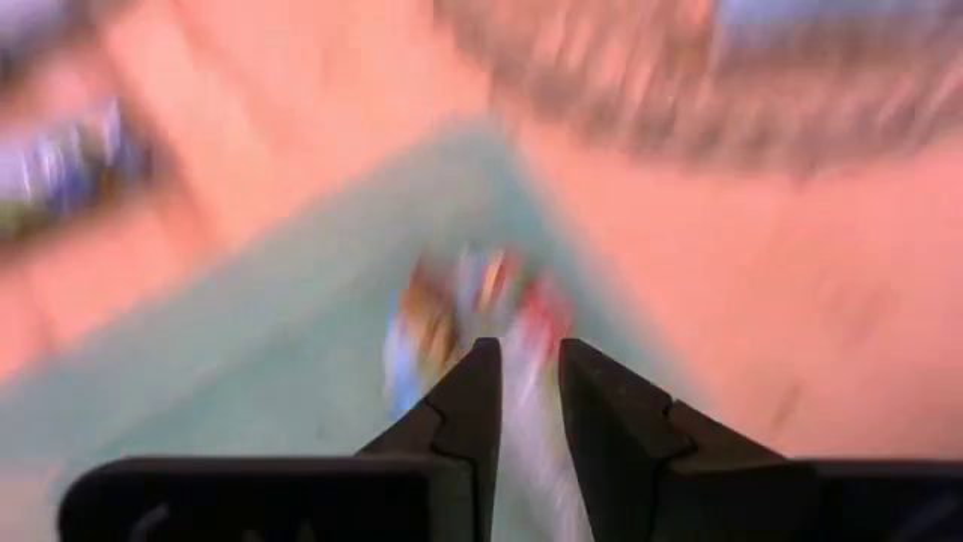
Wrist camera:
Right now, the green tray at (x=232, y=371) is seven inches from the gripper tips.
